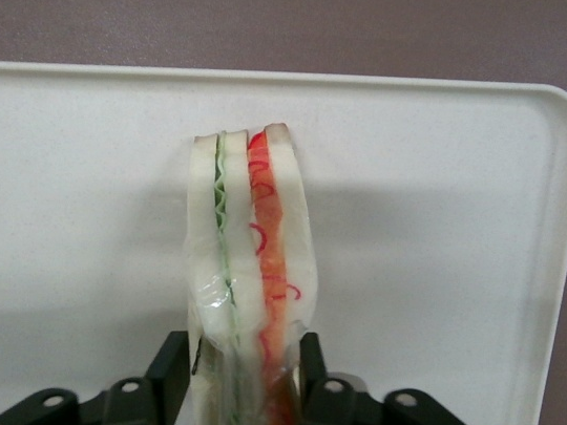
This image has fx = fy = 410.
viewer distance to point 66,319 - 21 centimeters
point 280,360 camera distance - 15 centimeters
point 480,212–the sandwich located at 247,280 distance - 15 centimeters
